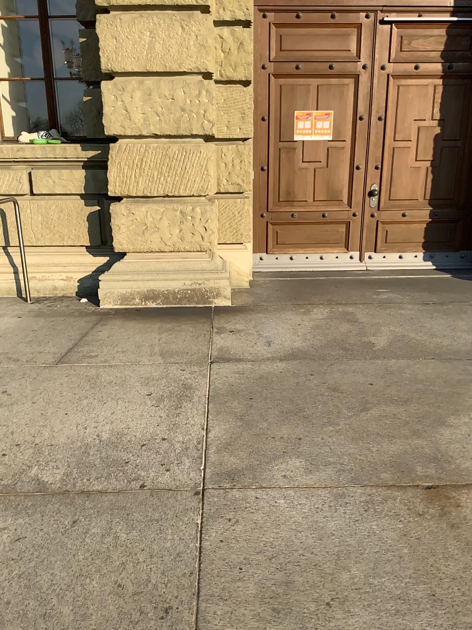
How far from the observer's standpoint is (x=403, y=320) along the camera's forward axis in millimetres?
4242

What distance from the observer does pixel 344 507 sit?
205 cm

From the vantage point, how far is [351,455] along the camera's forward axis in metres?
2.41

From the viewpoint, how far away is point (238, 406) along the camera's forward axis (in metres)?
2.89

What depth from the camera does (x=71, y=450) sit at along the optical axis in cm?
246

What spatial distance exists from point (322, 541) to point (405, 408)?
1.18 meters

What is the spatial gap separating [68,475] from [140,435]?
417mm

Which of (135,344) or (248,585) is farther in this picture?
(135,344)

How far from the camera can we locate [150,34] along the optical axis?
14.2 feet

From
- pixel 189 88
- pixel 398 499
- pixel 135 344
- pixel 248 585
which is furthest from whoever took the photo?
pixel 189 88

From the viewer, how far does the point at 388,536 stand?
1.89m

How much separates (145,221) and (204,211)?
0.55m

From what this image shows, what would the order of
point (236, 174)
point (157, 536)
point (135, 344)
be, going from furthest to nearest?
1. point (236, 174)
2. point (135, 344)
3. point (157, 536)

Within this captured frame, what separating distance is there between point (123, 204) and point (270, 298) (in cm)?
161

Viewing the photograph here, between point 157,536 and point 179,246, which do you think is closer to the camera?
point 157,536

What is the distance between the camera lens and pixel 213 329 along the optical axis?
161 inches

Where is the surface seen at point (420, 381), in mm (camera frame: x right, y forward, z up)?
(1121, 3152, -443)

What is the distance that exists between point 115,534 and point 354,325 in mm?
2730

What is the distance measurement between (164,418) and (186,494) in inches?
26.5

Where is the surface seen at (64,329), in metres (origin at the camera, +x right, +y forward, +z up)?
(-1.36, 4.14, -0.17)

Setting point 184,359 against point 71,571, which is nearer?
point 71,571

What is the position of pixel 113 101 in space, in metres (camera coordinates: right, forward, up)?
(-1.04, 4.46, 1.77)

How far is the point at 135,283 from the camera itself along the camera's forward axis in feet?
15.5
